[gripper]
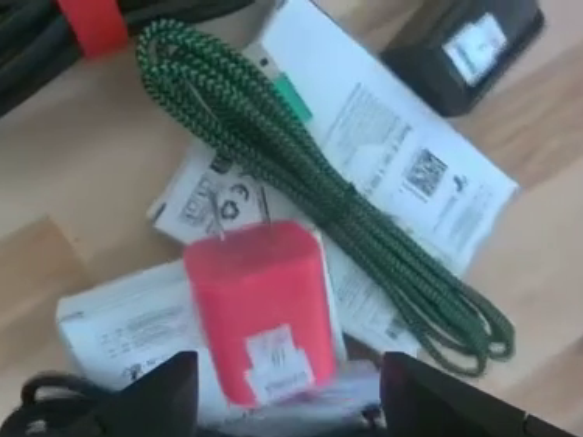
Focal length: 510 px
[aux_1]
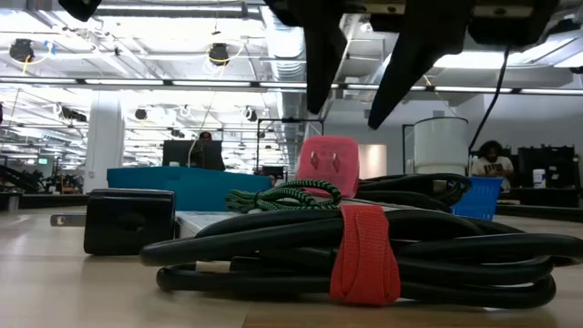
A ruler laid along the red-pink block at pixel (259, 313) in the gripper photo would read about 5 centimeters.
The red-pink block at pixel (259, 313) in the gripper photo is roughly 3 centimeters across.
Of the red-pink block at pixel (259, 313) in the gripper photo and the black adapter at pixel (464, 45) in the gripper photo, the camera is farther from the black adapter.
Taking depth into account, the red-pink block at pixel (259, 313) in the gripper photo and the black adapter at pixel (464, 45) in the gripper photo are 11 centimeters apart.
